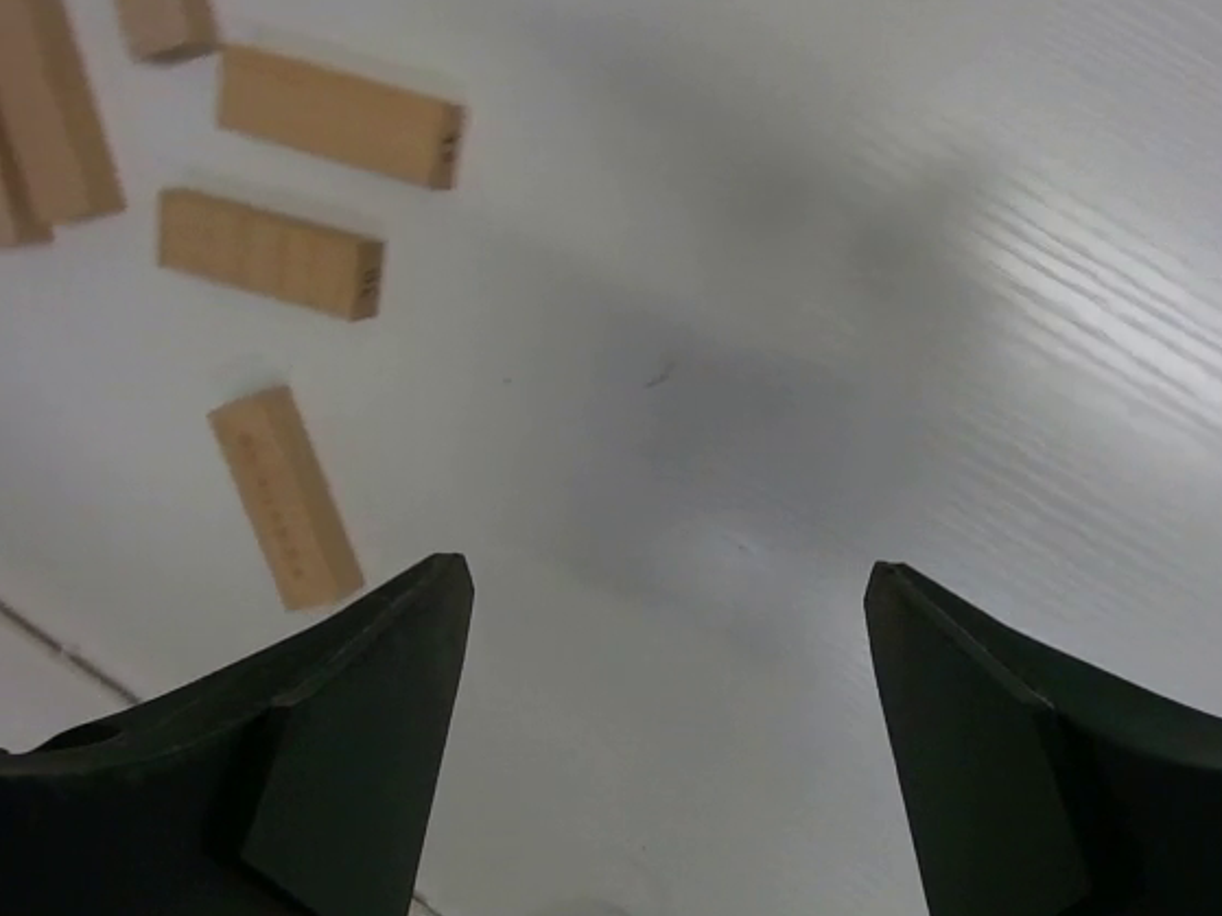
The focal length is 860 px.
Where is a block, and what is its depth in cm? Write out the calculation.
Position in the image: (259, 429)
Endpoints: (246, 398), (328, 601)
Span in pixels = √((328 − 246)² + (601 − 398)²) = 219 px
Real span ≈ 7.3 cm
Distance = focal length × real span / span in pixels = 860 × 7.3 / 219 = 28.7 cm
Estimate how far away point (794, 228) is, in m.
0.235
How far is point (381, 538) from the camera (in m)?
0.298
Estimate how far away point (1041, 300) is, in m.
0.223
